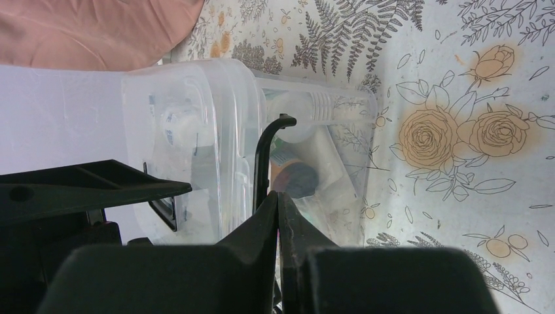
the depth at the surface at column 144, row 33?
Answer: 0.488m
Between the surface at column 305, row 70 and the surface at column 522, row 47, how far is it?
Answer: 0.175m
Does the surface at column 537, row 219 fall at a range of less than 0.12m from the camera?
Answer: No
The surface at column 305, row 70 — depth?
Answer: 0.286m
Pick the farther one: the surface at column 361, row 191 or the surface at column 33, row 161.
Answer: The surface at column 33, row 161
